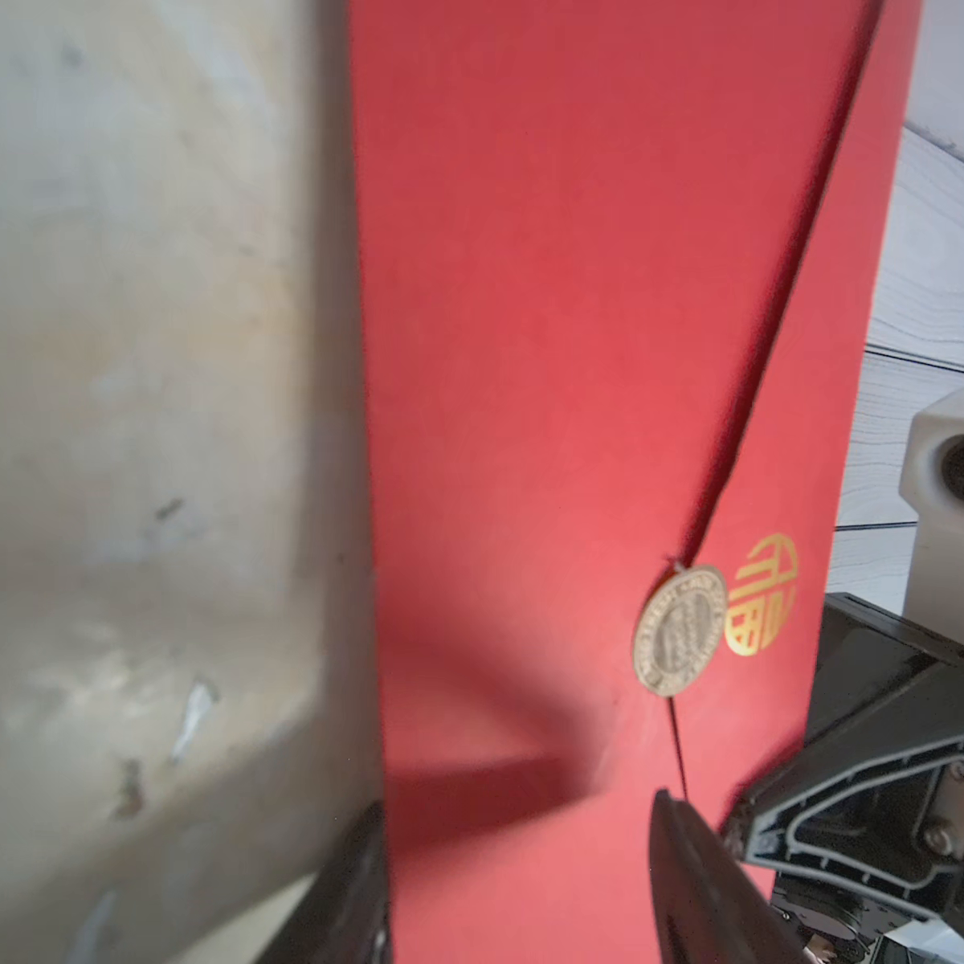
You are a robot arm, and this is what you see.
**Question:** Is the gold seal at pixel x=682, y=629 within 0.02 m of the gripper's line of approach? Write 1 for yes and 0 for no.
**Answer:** 0

